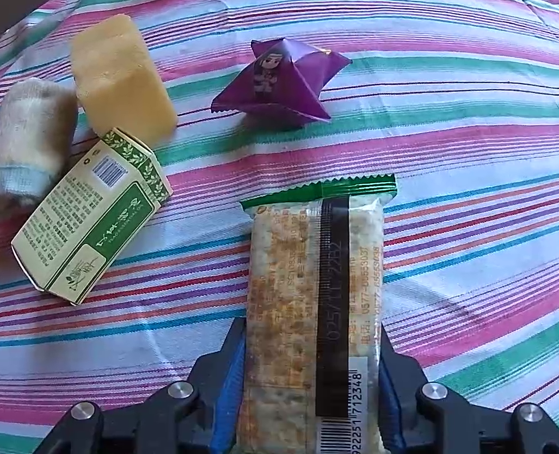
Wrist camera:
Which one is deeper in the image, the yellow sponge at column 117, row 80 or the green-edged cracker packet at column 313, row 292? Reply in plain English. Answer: Between the green-edged cracker packet at column 313, row 292 and the yellow sponge at column 117, row 80, the more distant from the lens is the yellow sponge.
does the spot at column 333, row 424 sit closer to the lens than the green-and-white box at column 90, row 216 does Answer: Yes.
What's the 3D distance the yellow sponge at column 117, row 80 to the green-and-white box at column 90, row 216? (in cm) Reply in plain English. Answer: The 3D distance between the yellow sponge at column 117, row 80 and the green-and-white box at column 90, row 216 comes to 6.3 centimetres.
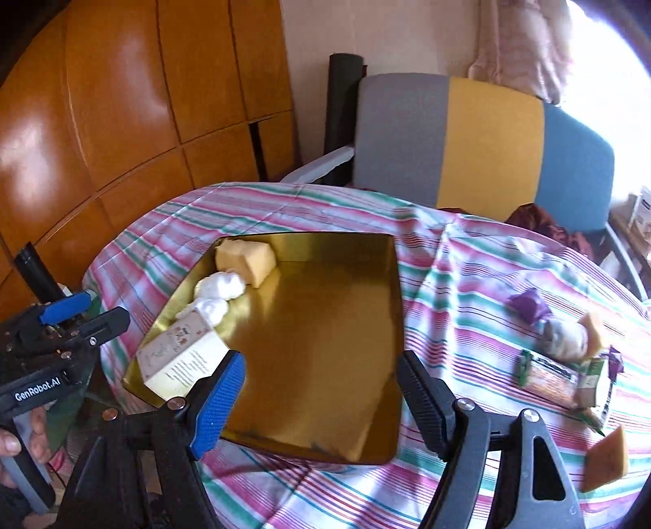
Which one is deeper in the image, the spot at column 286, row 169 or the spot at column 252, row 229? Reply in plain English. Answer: Between the spot at column 252, row 229 and the spot at column 286, row 169, the more distant from the lens is the spot at column 286, row 169.
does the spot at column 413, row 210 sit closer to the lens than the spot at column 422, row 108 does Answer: Yes.
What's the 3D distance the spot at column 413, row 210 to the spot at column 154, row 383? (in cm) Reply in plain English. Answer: The 3D distance between the spot at column 413, row 210 and the spot at column 154, row 383 comes to 48.6 centimetres.
